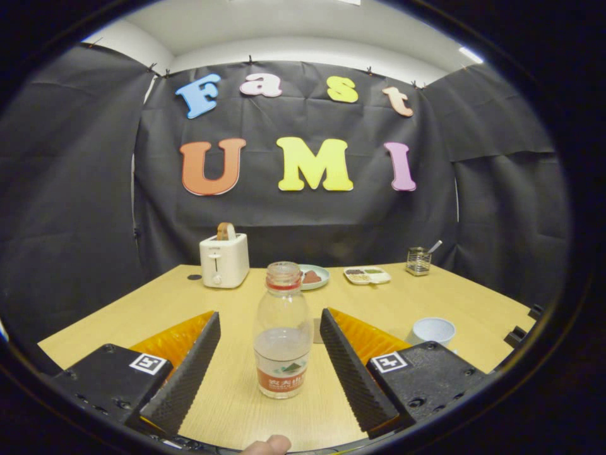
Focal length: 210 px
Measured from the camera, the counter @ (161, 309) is 384 mm away.
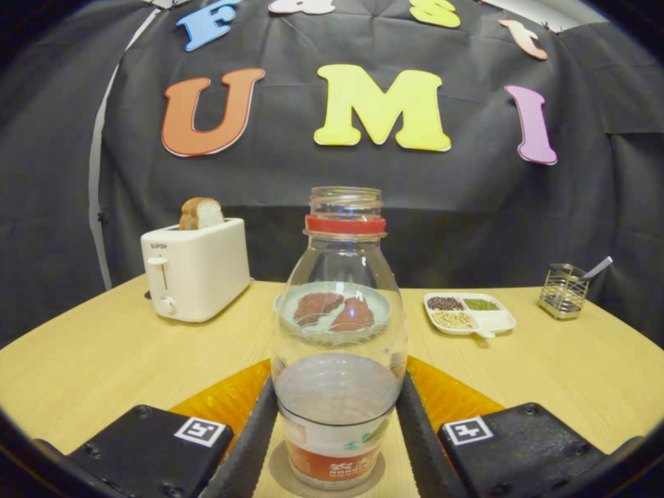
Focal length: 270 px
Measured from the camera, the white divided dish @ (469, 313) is 421 mm away.
